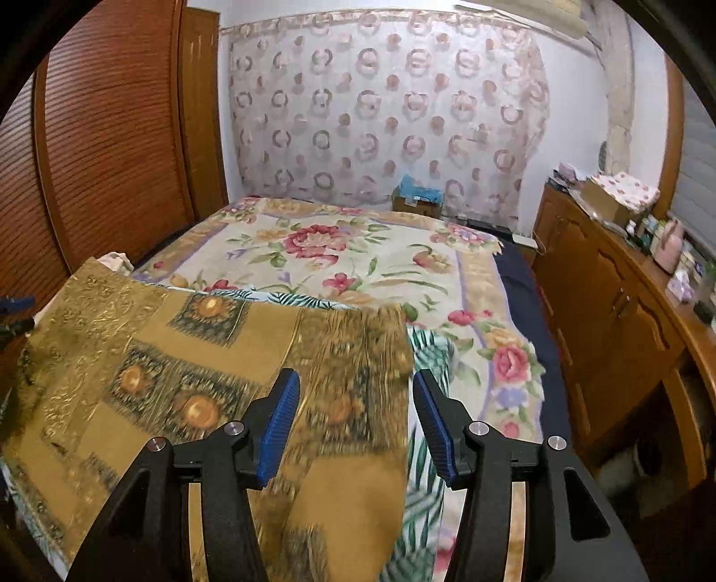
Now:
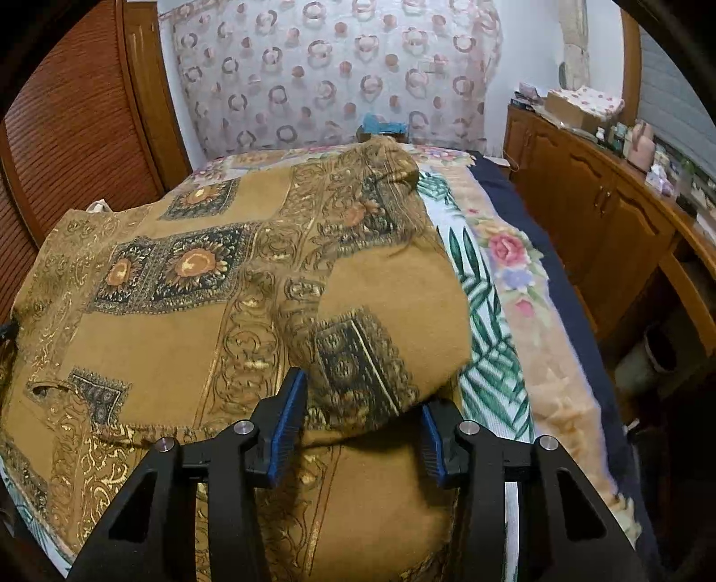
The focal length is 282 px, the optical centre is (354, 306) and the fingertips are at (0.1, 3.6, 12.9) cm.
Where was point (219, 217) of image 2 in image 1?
[226, 351]
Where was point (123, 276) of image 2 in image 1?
[137, 385]
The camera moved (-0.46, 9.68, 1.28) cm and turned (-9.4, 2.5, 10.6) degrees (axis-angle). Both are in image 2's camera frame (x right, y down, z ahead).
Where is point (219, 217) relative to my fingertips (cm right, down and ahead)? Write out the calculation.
Same point in image 1: (226, 351)
Lens distortion: too large to triangulate
Depth ≈ 21.1 cm
Right of the camera ≈ -11.5 cm
Down from the camera ≈ -7.6 cm
Offset = (right, down, depth) - fingertips = (-11.5, -7.6, 21.1) - (0.1, 3.6, 12.9) = (-11.6, -11.2, 8.2) cm
Is that point where the fingertips would close? no
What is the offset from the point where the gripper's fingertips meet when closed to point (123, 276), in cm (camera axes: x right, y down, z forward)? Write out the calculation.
Same point in image 1: (137, 385)
Lens distortion: too large to triangulate
Depth ≈ 17.4 cm
Right of the camera ≈ -19.2 cm
Down from the camera ≈ -2.5 cm
Offset = (right, down, depth) - fingertips = (-19.2, -2.5, 17.4) - (0.1, 3.6, 12.9) = (-19.3, -6.1, 4.5) cm
Is that point where the fingertips would close? no
